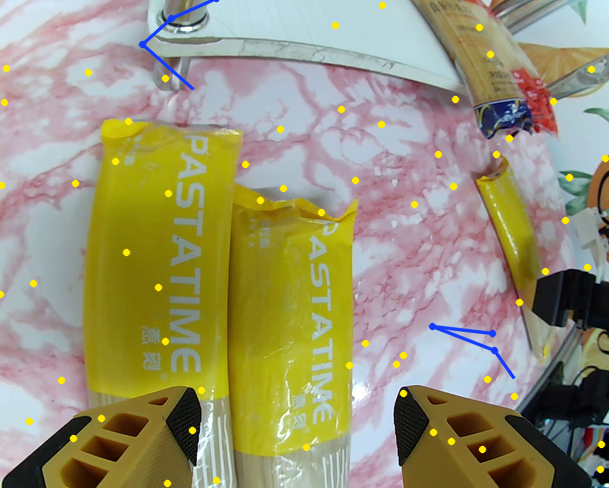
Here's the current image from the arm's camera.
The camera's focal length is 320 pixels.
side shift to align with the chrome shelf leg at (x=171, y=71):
left by 6.9 cm
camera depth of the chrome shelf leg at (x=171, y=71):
17.2 cm
